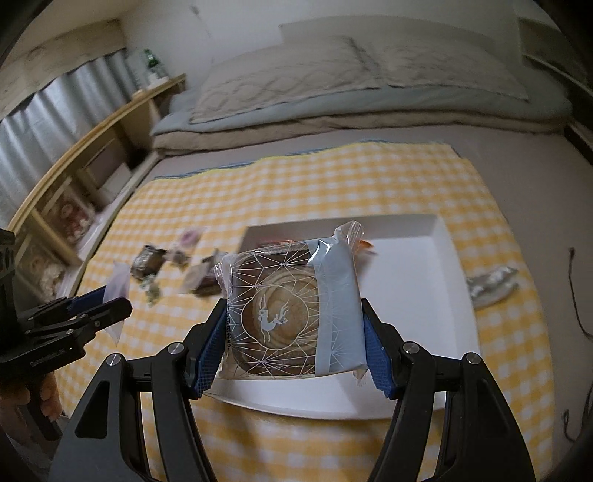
[INFO] estimated 3D distance, point column 347, row 62 to point column 245, row 101 (centimetres): 40
[INFO] closest to lens, point column 347, row 62 or point column 117, row 128: point column 347, row 62
[INFO] point column 331, row 395 depth from viewpoint (centimetres): 22
[INFO] point column 117, row 128 to point column 331, row 395 straight line (centimetres): 124
[INFO] nearest to cam (point column 245, row 101|point column 95, row 265): point column 95, row 265
